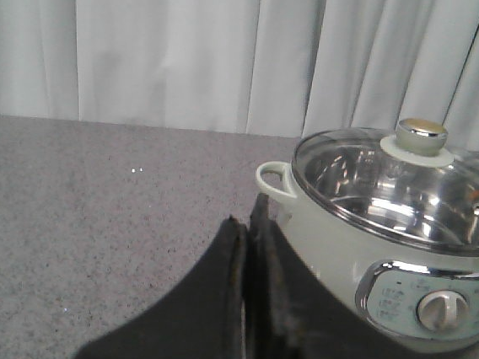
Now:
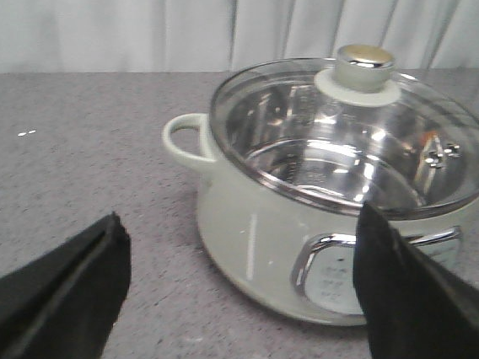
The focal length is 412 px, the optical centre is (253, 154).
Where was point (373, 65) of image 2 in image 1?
[428, 134]
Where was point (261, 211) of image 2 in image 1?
[335, 237]
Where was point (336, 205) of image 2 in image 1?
[398, 236]
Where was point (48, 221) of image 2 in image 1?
[153, 238]
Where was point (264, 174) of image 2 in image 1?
[339, 207]
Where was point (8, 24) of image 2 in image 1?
[131, 86]
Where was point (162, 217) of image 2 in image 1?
hidden
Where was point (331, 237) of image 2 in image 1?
[392, 263]
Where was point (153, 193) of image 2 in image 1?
hidden
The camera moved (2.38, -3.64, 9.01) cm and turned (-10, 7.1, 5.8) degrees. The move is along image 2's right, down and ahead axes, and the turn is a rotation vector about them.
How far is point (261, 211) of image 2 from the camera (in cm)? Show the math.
Same point in image 1: (335, 237)
Lens distortion: small
With the camera's turn undone = (335, 237) rotated by (10, -7.1, -5.8) degrees = (286, 157)
Shift in y = 157 - 211 = -54 px
Pixels from centre = 157 - 154 = 3 px
Depth = (focal length * move down - pixels from centre * move ahead) / shift = (412 * (-3.64) - 3 * 9.01) / (-54) = (-1499.68 - 27.03) / (-54) = -1526.71 / (-54) = 28.3 cm
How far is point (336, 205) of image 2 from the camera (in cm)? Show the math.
Same point in image 1: (398, 236)
Lens distortion: small
With the camera's turn undone = (398, 236) rotated by (10, -7.1, -5.8) degrees = (344, 150)
Shift in y = 150 - 205 = -55 px
Pixels from centre = 150 - 154 = -4 px
Depth = (focal length * move down - pixels from centre * move ahead) / shift = (412 * (-3.64) - (-4) * 9.01) / (-55) = (-1499.68 - (-36.04)) / (-55) = -1463.64 / (-55) = 26.6 cm
